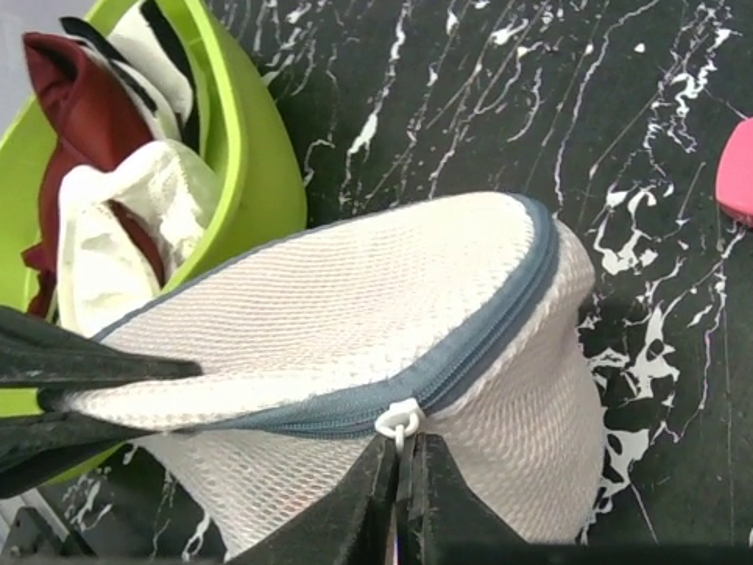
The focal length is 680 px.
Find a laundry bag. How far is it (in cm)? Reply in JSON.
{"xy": [385, 326], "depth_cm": 17.3}
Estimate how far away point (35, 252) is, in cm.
57.1
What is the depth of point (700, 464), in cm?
26.5
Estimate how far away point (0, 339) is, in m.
0.16
